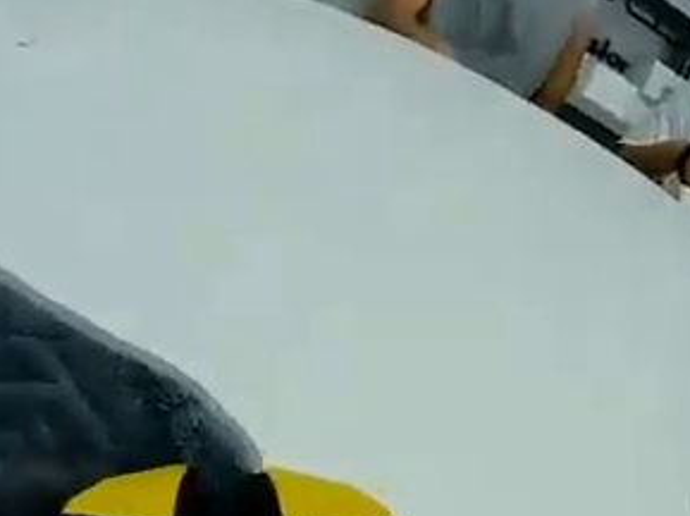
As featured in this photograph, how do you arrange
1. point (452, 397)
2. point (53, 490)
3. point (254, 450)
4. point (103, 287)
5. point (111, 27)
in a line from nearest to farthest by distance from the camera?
point (53, 490) → point (254, 450) → point (103, 287) → point (452, 397) → point (111, 27)

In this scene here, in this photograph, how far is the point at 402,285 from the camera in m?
0.231

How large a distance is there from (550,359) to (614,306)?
4.42 inches

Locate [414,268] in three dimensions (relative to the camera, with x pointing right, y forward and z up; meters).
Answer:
(0.034, 0.245, -0.005)

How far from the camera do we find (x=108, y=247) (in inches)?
6.93

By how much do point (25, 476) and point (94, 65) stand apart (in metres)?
0.284

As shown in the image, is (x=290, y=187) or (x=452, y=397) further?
(x=290, y=187)

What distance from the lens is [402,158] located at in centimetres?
34.2

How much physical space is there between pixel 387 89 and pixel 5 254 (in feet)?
1.265

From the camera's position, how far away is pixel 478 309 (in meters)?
0.240

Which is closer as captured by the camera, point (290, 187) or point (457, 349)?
point (457, 349)

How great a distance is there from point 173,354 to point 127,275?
38 millimetres

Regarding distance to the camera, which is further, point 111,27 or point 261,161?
point 111,27

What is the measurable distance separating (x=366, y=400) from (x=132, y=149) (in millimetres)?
165

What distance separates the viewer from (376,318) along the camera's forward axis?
207 millimetres

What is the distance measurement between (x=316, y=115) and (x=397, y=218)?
115 mm

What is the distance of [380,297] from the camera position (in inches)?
8.62

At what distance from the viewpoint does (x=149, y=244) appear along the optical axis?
186mm

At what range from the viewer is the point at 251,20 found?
0.508 metres

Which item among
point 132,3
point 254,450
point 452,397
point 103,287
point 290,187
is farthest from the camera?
point 132,3

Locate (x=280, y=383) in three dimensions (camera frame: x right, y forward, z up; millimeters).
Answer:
(-20, 163, -42)

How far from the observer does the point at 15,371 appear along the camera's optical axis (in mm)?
113

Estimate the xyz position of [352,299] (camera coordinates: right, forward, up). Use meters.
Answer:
(0.003, 0.210, -0.017)
